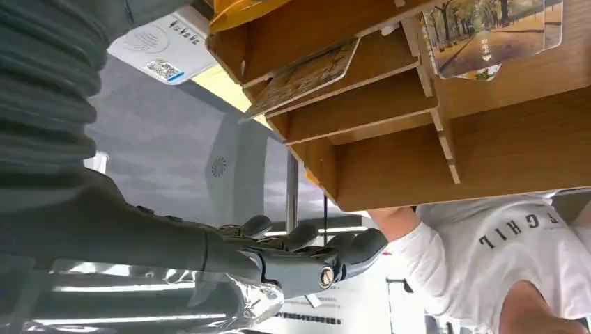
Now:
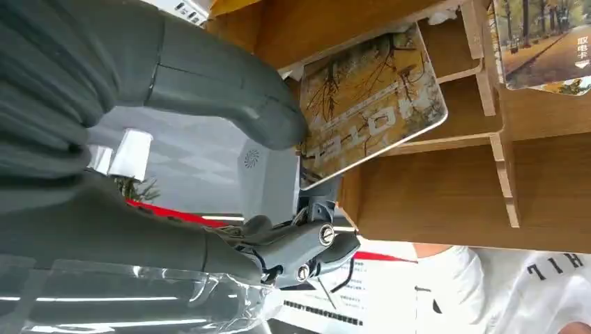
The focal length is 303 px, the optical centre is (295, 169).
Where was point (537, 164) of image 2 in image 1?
[468, 135]
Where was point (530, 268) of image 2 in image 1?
[482, 240]
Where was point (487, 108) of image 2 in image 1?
[426, 91]
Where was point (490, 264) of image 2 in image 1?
[449, 239]
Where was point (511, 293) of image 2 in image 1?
[468, 264]
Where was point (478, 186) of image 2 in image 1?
[428, 156]
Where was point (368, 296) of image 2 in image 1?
[344, 294]
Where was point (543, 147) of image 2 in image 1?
[471, 121]
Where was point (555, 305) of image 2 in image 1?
[503, 269]
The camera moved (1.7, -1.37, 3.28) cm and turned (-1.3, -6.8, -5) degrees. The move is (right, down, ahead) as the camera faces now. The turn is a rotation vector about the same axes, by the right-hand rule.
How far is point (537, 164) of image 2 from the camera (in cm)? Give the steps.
In image 1: (468, 135)
Lens distortion: small
Without the rotation = (468, 135) rotated by (1.3, 6.8, 5) degrees = (523, 143)
Disparity in y = 143 - 164 = -21 px
Pixels from centre = 143 - 169 = -26 px
Depth = (focal length * move down - pixels from centre * move ahead) / disparity = (303 * (-1.37) - (-26) * 3.28) / (-21) = (-415.11 - (-85.28)) / (-21) = -329.83 / (-21) = 15.7 cm
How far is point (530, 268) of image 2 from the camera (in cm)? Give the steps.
In image 1: (482, 240)
Lens distortion: small
Without the rotation = (482, 240) rotated by (1.3, 6.8, 5) degrees = (527, 257)
Disparity in y = 257 - 268 = -11 px
Pixels from centre = 257 - 169 = 88 px
Depth = (focal length * move down - pixels from centre * move ahead) / disparity = (303 * (-1.37) - 88 * 3.28) / (-11) = (-415.11 - 288.64) / (-11) = -703.75 / (-11) = 64.0 cm
